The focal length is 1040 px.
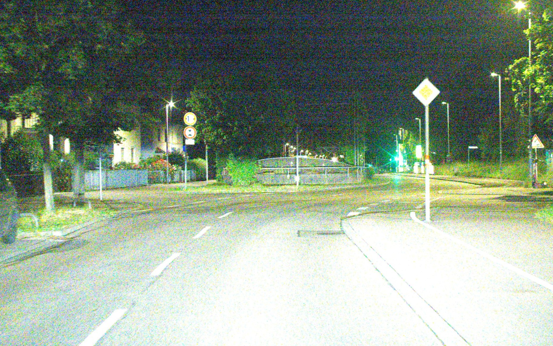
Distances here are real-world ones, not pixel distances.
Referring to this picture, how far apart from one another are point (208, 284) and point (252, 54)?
40.3 metres

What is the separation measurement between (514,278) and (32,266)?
676cm

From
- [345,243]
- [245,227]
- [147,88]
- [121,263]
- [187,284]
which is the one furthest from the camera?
[147,88]

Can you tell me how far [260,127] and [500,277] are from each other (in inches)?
1541

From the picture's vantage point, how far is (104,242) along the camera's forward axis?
1886 centimetres

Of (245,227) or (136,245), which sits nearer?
(136,245)

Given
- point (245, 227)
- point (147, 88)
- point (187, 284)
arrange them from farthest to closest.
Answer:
1. point (147, 88)
2. point (245, 227)
3. point (187, 284)

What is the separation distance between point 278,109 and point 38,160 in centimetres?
1220

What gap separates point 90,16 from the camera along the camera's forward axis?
884 inches

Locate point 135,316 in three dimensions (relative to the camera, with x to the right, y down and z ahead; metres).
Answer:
(-1.29, 1.31, 9.55)

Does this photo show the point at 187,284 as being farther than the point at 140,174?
No

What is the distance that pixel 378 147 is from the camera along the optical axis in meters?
71.4

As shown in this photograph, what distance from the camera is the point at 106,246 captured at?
17.6 meters

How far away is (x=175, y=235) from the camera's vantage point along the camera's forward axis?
1936cm

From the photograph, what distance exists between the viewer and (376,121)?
71879 mm

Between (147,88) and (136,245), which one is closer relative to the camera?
(136,245)

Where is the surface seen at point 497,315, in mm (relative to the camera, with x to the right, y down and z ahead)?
(1997, 1282, 9400)

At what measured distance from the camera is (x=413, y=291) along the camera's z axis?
36.6 ft

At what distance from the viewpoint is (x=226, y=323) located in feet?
29.9

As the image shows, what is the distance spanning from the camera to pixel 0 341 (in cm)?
845

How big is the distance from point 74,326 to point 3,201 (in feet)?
29.2

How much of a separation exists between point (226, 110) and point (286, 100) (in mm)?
2970

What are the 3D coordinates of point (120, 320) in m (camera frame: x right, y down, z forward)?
(-1.39, 1.31, 9.29)
